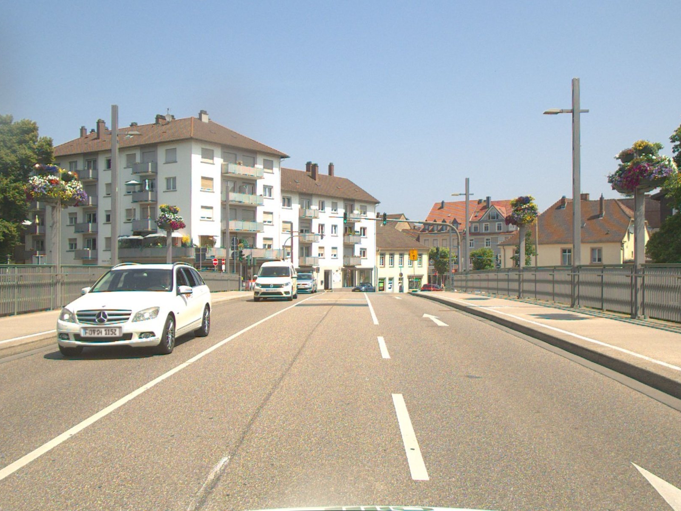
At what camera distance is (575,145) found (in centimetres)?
2199

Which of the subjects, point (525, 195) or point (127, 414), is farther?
point (525, 195)

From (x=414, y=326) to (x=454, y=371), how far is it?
6833mm

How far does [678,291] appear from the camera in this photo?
15063mm

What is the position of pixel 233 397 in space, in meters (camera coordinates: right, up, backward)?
(-1.17, -1.47, -7.51)

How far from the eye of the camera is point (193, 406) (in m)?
7.09

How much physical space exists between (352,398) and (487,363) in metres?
3.51

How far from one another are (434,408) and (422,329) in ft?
28.6

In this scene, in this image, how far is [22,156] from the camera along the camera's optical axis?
72.6m

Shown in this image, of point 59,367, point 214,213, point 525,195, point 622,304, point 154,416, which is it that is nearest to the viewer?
point 154,416

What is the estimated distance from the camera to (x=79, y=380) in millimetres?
8742

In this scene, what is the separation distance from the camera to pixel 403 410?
6813 millimetres

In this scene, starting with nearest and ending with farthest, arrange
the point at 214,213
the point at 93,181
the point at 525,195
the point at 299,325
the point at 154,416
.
the point at 154,416, the point at 299,325, the point at 525,195, the point at 214,213, the point at 93,181

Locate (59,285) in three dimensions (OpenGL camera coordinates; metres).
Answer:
(-8.44, -0.86, -20.67)

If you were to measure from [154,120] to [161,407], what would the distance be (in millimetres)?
76798

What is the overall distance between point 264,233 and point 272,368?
69052mm

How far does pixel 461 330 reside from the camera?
1560 centimetres

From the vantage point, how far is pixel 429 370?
30.9 feet

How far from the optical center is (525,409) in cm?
708

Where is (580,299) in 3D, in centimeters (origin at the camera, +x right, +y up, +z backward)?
(759, -133, -2171)

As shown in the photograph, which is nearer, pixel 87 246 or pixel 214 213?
pixel 214 213

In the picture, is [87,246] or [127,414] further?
[87,246]

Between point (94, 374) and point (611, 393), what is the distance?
6584mm
